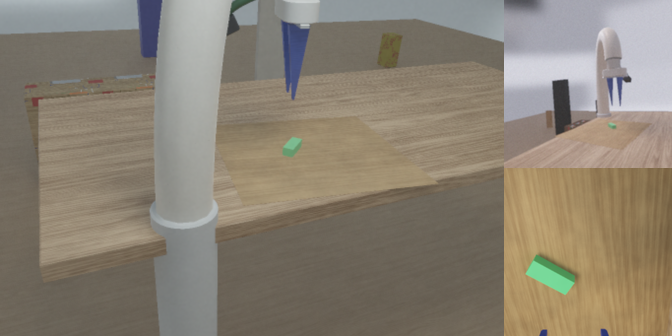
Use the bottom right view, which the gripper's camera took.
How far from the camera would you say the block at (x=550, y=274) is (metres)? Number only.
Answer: 0.21
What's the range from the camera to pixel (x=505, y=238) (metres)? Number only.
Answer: 0.21
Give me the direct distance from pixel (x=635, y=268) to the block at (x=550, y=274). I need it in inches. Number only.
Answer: 4
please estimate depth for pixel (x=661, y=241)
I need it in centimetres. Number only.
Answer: 22
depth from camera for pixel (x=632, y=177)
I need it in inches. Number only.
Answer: 7
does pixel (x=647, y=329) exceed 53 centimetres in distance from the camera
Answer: No
